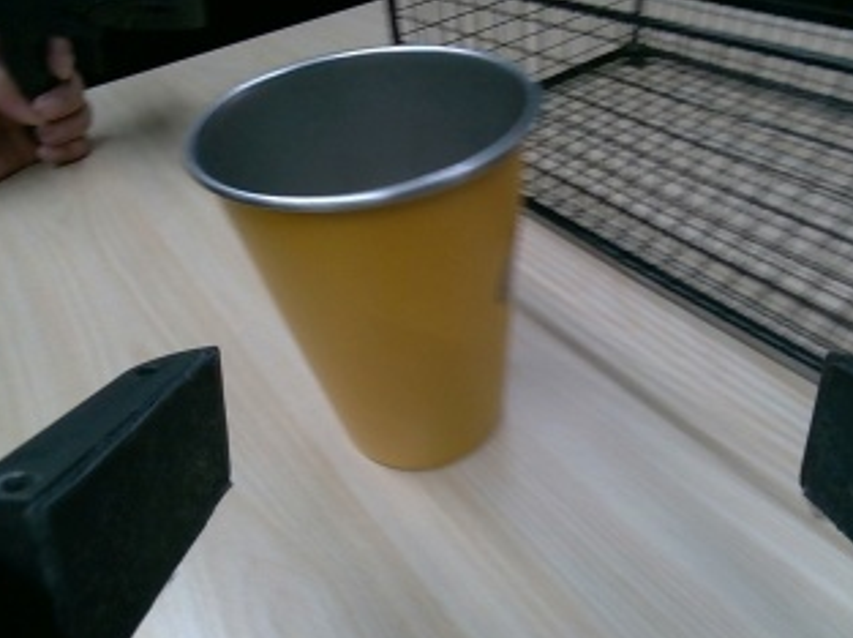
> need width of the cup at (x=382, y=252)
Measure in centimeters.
6.6 centimeters
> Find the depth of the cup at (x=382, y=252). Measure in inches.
5.0 inches
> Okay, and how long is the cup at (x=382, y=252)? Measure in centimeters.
10.3 centimeters
